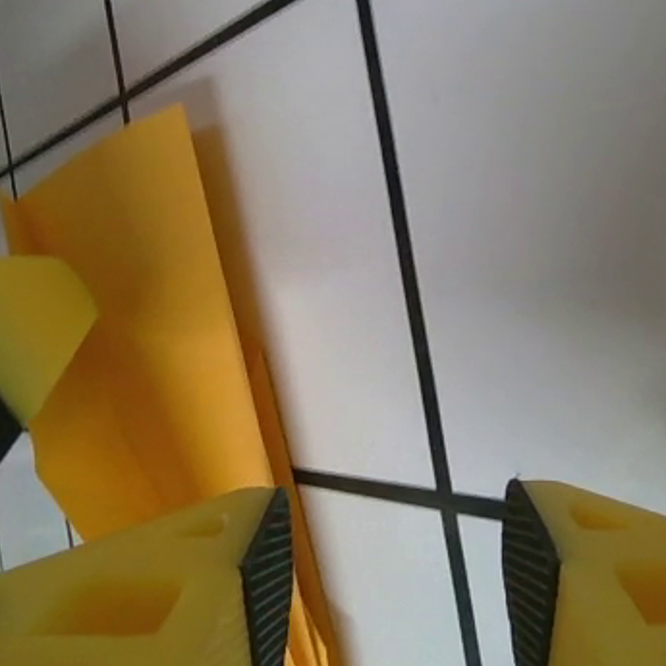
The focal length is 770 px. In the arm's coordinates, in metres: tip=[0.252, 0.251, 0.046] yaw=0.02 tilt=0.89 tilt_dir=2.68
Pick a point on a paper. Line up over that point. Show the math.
Paper: at (134, 331)
Where the gripper would land: (567, 448)
Error right in the picture ≈ -0.122 m
Error up in the picture ≈ 0.003 m
Picture right, in the arm's axes = (cos(yaw), sin(yaw)) = (cos(0.02), sin(0.02)) = (1.000, 0.020)
Picture up, in the arm's axes = (-sin(yaw), cos(yaw)) = (-0.020, 1.000)
Move = error right · picture right + error up · picture up = -0.122 · (1.000, 0.020) + 0.003 · (-0.020, 1.000) = (-0.122, 0.001) m
Target = tip + move = (0.252, 0.251) + (-0.122, 0.001) = (0.130, 0.252) m
Distance to move = √((-0.122)² + 0.001²) = 0.122 m
Already lined up (within 0.02 m)? 0.122 ≥ 0.02, so no
